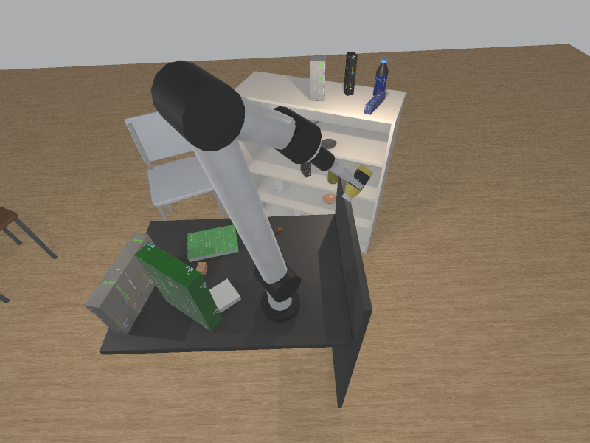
Input: Check which of point <212, 231> and point <247, 335> is farther from the camera.
Output: point <212, 231>
Input: Tell me whether point <194, 248> is closer to the camera than the bottle at <361, 178>. (Y/N)
Output: N
Input: Depth to the book at <212, 243>, please. No need to be exact. Don't use digits.
Output: fifty inches
Input: Say whether the box at <122, 289> sits closer to the lens than point <184, 113> does. (Y/N)
Output: N
